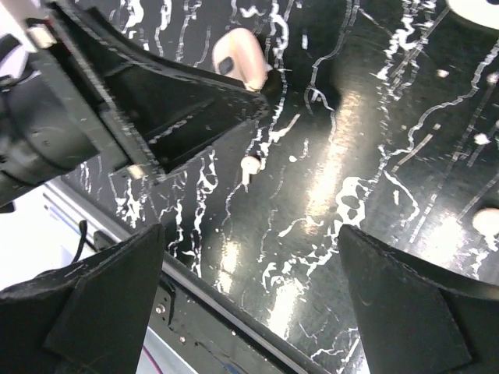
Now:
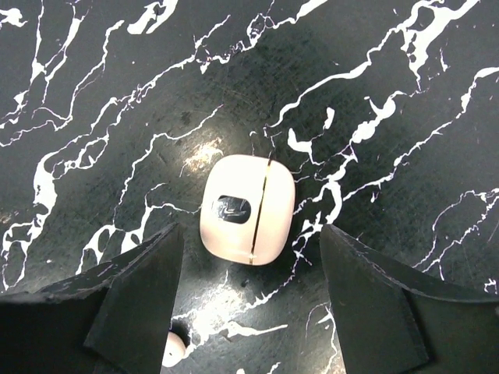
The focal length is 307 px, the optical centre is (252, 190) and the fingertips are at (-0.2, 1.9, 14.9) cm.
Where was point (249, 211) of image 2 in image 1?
[233, 60]
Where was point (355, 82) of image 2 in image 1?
out of view
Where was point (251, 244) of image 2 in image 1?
[243, 76]
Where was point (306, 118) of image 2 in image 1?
out of view
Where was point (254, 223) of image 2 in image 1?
[238, 65]
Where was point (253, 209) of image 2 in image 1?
[233, 58]
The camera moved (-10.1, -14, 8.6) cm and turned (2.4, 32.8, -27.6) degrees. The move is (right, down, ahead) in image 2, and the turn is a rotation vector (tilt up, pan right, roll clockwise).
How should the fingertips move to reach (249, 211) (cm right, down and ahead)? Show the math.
Same point in image 1: (233, 60)
Lens distortion: small
With the camera's turn undone = (233, 60) rotated by (-2.4, -32.8, 27.6) degrees = (115, 17)
Shift in y = 17 - 211 = -194 px
Pixels from centre = 17 - 190 = -173 px
Depth = (focal length × move down - pixels from centre × move ahead) / shift = (307 × (-14) - (-173) × 8.6) / (-194) = (-4298 - (-1487.8)) / (-194) = -2810.2 / (-194) = 14.5 cm
Right of the camera = (x - centre x) × depth / focal length = (249 - 252) × 14.5 / 307 = -0.1 cm
Down from the camera = (y - centre y) × depth / focal length = (211 - 190) × 14.5 / 307 = 1.0 cm
From the fingertips = (right, down, depth) - fingertips = (-0.1, 1.0, 14.5) - (-0.2, 1.9, 14.9) = (0.1, -0.9, -0.4) cm
Is that point where the fingertips would close? yes
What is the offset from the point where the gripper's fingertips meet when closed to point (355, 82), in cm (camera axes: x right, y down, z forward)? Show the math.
Same point in image 1: out of view, so can't triangulate
Depth ≈ 15.9 cm
Right of the camera = (x - centre x) × depth / focal length = (355 - 252) × 15.9 / 307 = 5.3 cm
Down from the camera = (y - centre y) × depth / focal length = (82 - 190) × 15.9 / 307 = -5.6 cm
From the fingertips = (right, down, depth) - fingertips = (5.3, -5.6, 15.9) - (-0.2, 1.9, 14.9) = (5.5, -7.5, 1.0) cm
Is that point where the fingertips would close? no
